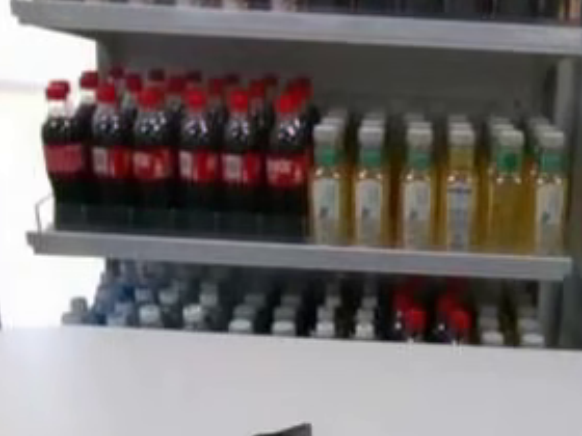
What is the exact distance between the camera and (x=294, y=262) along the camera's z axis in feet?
3.69

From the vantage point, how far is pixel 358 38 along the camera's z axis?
106.3cm

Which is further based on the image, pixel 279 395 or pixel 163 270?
pixel 163 270

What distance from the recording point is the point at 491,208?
3.570 feet

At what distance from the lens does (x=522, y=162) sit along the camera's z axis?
43.29 inches

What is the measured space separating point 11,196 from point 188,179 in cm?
95.0

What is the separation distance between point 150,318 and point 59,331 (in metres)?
0.58

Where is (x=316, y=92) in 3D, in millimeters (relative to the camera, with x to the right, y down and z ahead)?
(58, -250, 1411)

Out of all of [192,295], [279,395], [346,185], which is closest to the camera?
[279,395]

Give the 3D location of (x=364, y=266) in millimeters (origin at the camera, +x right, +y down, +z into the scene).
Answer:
(121, 79, 1106)

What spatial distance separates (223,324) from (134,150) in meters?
0.33

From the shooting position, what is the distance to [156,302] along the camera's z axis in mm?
1324

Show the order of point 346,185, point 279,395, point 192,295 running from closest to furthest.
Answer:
1. point 279,395
2. point 346,185
3. point 192,295

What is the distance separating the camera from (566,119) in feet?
4.10

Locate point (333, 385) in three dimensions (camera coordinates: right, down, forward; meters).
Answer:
(0.033, 0.127, 0.519)

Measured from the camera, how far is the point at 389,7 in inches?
42.84

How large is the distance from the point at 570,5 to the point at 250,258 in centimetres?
64.5

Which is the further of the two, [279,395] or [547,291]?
[547,291]

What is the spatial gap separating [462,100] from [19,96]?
43.99 inches

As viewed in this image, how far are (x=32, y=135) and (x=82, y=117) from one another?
75.6 centimetres

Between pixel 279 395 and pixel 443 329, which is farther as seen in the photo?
pixel 443 329

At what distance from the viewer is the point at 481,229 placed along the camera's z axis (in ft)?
3.63

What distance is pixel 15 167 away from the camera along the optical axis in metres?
1.91
